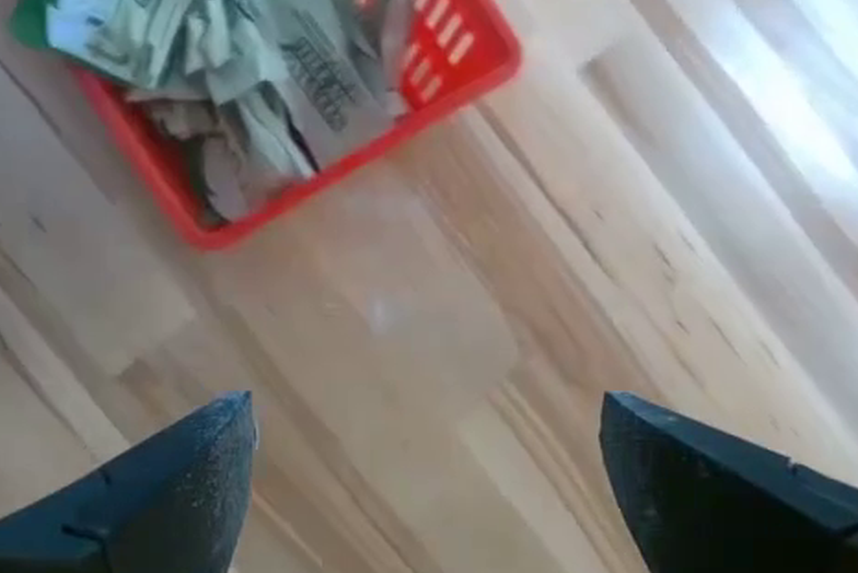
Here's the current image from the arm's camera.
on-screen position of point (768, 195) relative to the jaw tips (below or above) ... above
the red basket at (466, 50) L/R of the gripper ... right
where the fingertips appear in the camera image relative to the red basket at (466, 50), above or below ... below
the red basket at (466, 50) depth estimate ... 18.8 cm
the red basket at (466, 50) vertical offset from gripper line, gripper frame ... 6.7 cm up
